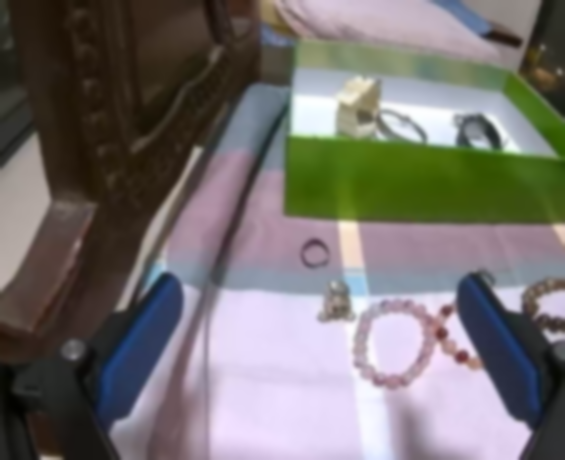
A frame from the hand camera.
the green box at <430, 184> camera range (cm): 24
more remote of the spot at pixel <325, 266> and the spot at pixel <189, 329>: spot at pixel <325, 266>
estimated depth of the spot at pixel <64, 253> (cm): 12
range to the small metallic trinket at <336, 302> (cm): 22
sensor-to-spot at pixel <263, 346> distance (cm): 20
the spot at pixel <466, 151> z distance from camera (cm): 22
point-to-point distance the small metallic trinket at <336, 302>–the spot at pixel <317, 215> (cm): 7
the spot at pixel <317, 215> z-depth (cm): 27
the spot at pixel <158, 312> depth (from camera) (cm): 10
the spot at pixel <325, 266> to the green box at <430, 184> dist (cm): 9
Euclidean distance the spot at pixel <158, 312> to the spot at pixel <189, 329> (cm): 9
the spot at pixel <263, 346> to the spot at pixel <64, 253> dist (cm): 12
